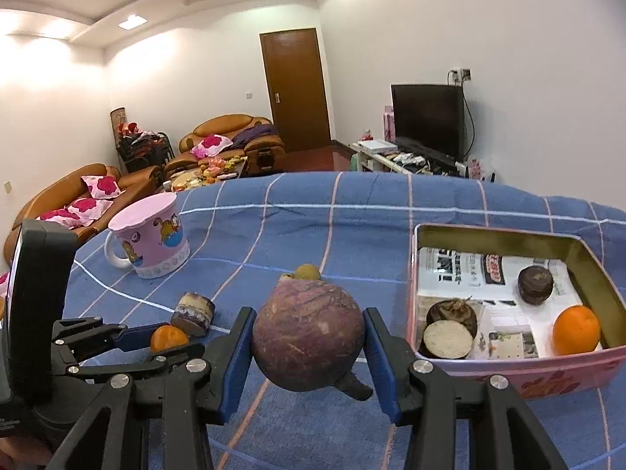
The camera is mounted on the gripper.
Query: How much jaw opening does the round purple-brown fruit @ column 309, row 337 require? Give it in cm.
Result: About 4.2 cm.
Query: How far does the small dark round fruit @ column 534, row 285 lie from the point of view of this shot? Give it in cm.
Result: About 17.1 cm.
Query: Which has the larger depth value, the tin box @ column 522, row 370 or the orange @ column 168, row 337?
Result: The orange.
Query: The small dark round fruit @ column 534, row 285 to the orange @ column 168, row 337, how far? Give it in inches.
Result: About 12.1 in.
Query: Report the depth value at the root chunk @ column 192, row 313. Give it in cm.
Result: About 20.1 cm.
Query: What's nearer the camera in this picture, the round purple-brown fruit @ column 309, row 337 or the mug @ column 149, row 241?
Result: The round purple-brown fruit.
